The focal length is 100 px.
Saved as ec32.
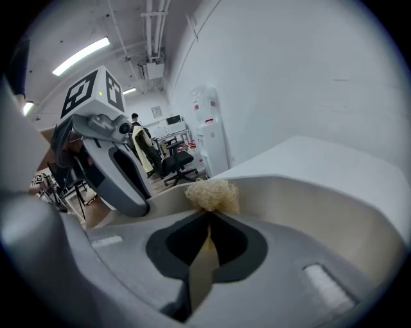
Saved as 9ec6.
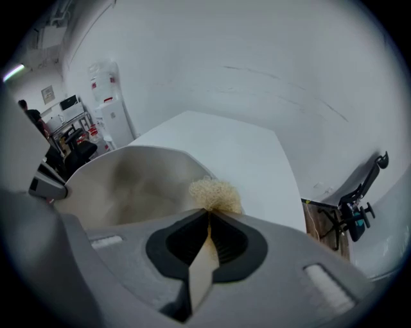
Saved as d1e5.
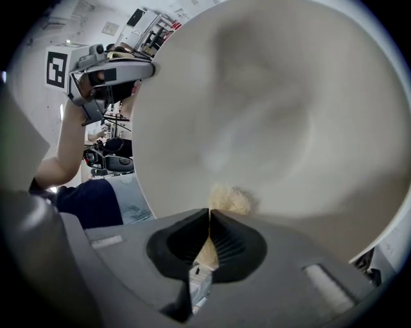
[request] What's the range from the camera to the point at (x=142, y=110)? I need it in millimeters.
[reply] 135mm
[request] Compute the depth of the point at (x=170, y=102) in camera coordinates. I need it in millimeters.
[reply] 144mm
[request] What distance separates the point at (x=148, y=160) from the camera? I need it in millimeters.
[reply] 152mm
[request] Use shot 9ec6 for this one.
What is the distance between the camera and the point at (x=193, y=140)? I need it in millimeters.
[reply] 368mm
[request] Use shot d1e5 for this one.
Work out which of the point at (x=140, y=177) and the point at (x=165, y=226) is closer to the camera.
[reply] the point at (x=165, y=226)
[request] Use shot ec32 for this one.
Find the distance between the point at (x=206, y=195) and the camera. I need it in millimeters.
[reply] 113mm
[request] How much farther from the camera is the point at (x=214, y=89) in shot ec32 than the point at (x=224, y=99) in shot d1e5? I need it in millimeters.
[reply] 931mm
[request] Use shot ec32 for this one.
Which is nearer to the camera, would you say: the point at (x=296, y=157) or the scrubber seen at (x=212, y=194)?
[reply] the scrubber seen at (x=212, y=194)
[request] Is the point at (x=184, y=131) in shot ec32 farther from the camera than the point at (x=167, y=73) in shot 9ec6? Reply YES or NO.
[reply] YES
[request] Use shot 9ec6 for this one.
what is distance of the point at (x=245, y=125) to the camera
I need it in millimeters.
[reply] 564mm
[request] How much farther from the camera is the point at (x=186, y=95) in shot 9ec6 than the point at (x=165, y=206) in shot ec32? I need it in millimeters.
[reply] 536mm
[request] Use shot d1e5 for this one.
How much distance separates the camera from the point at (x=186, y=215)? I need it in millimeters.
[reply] 85mm
